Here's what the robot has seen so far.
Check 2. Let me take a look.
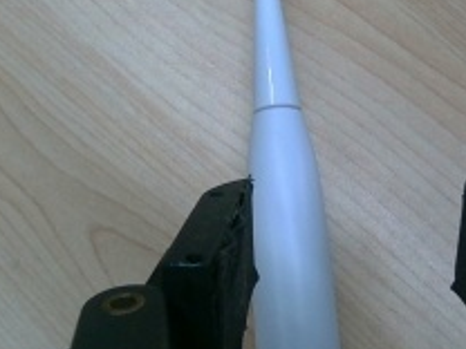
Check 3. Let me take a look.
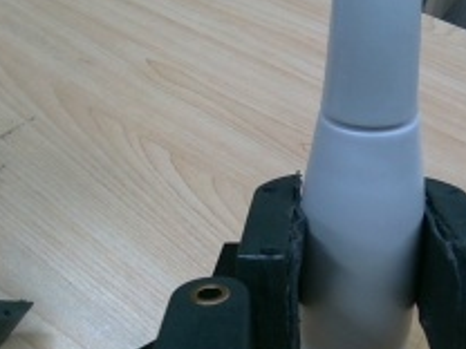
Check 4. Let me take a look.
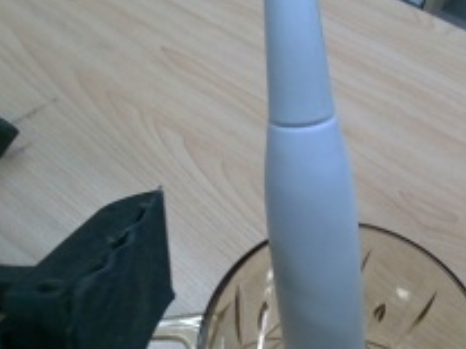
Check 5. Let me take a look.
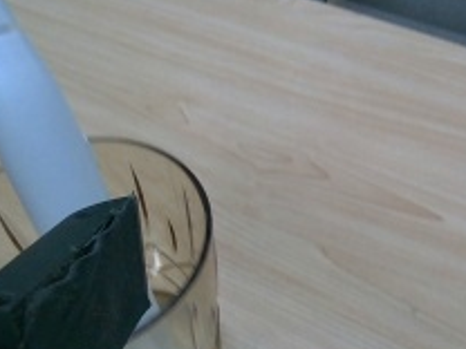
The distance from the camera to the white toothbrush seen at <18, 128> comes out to 145 millimeters.
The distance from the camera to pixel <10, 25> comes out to 143 millimeters.
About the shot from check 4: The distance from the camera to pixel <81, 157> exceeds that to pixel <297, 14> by 193 millimeters.
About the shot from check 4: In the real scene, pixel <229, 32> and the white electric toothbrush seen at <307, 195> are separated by 279 millimeters, point to point.
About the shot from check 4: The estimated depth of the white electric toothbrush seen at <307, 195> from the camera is 110 millimeters.
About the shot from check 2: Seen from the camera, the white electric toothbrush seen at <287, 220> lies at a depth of 143 millimeters.
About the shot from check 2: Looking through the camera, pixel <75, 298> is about 168 millimeters away.
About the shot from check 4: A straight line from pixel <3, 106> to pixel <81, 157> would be 65 millimeters long.
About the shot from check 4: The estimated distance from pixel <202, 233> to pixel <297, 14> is 175 millimeters.
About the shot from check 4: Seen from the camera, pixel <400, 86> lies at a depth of 332 millimeters.
